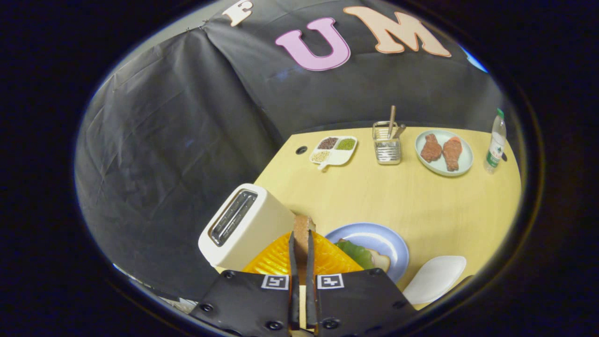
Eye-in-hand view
Nearer to camera: the orange ribbed tray at (276, 258), or the cream toaster at (245, 229)?
orange ribbed tray

What's the distance to the blue plate at (379, 238) from the camera position? I need it in inches. Just the number.
10.3

What depth does the camera see the point at (229, 238) at? I need it in inches. Just the number.
8.7

What's the depth of the metal holder at (386, 142) in this frame? I need it in inches. Just the number.
13.9

